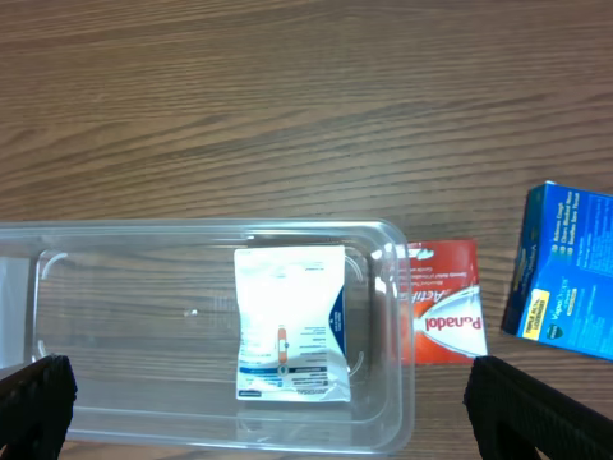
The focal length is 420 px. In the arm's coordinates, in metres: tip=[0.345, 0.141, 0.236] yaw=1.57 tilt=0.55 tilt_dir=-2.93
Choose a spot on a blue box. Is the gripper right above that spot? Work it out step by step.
Blue box: pixel (593, 234)
Going straight down, the gripper lands at: (301, 306)
Error right in the image ~ 0.199 m
Error up in the image ~ 0.052 m
Image right, in the arm's axes = (cos(yaw), sin(yaw)) = (cos(1.57), sin(1.57)) = (0.001, 1.000)
Image up, in the arm's axes = (-sin(yaw), cos(yaw)) = (-1.000, 0.001)
Move = error right * image right + error up * image up = 0.199 * (0.001, 1.000) + 0.052 * (-1.000, 0.001) = (-0.052, 0.199) m
New position = tip + move = (0.345, 0.141) + (-0.052, 0.199) = (0.293, 0.340) m
Length of the move = sqrt((-0.052)**2 + 0.199**2) = 0.206 m
Lined up (within 0.02 m)? 0.206 >= 0.02, so no
